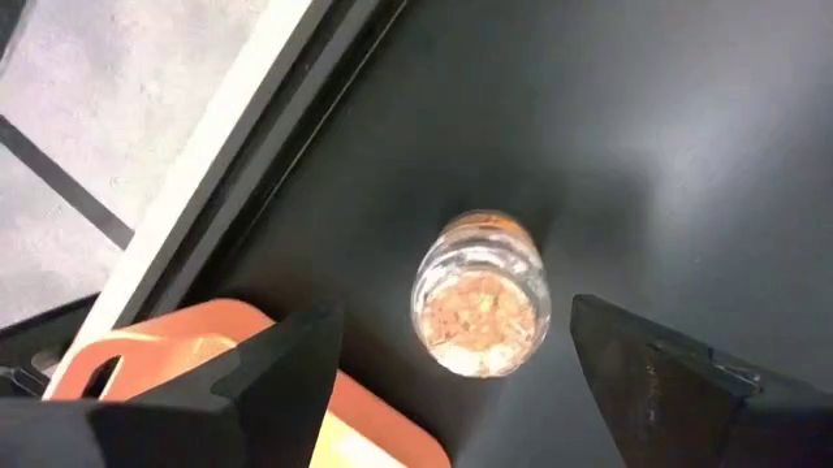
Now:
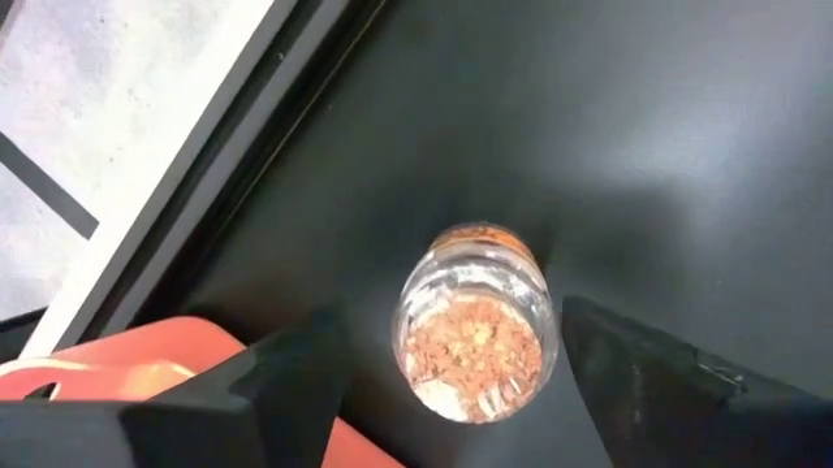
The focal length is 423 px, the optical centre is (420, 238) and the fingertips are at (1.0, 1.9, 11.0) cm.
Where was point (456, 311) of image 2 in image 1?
[464, 284]
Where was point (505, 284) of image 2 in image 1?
[506, 262]
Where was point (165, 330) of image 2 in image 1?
[207, 310]
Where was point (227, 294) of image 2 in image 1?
[259, 278]
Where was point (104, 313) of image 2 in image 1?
[154, 296]
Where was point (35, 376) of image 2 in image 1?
[106, 349]
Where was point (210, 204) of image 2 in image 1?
[247, 198]
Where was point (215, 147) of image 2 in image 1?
[250, 149]
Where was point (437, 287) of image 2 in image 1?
[448, 266]
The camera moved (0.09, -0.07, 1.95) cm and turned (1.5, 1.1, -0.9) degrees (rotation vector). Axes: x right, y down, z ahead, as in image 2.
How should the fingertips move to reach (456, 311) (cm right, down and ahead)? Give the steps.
In image 1: (464, 284)
Lens distortion: small
With the camera's turn undone = (464, 284) rotated by (-1.5, -1.1, 0.9) degrees = (455, 296)
Shift in y = 296 - 311 = -15 px
Pixels from centre = 296 - 238 = 58 px
Depth = (focal length × move down - pixels from centre × move ahead) / shift = (423 × (-0.07) - 58 × 1.95) / (-15) = (-29.61 - 113.1) / (-15) = -142.71 / (-15) = 9.5 cm
Right of the camera = (x - centre x) × depth / focal length = (456 - 420) × 9.5 / 423 = 0.8 cm
Down from the camera = (y - centre y) × depth / focal length = (311 - 238) × 9.5 / 423 = 1.6 cm
From the fingertips = (right, down, depth) - fingertips = (0.8, 1.6, 9.5) - (1.0, 1.9, 11.0) = (-0.2, -0.3, -1.5) cm
Between the fingers? yes
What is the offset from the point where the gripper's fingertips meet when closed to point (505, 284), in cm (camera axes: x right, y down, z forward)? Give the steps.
In image 1: (506, 262)
Lens distortion: small
With the camera's turn undone = (506, 262) rotated by (-1.5, -1.1, 0.9) degrees = (497, 274)
Shift in y = 274 - 284 = -10 px
Pixels from centre = 274 - 238 = 36 px
Depth = (focal length × move down - pixels from centre × move ahead) / shift = (423 × (-0.07) - 36 × 1.95) / (-10) = (-29.61 - 70.2) / (-10) = -99.81 / (-10) = 10.0 cm
Right of the camera = (x - centre x) × depth / focal length = (505 - 420) × 10.0 / 423 = 2.0 cm
Down from the camera = (y - centre y) × depth / focal length = (284 - 238) × 10.0 / 423 = 1.1 cm
From the fingertips = (right, down, depth) - fingertips = (2.0, 1.1, 10.0) - (1.0, 1.9, 11.0) = (1.0, -0.8, -1.0) cm
Between the fingers? maybe
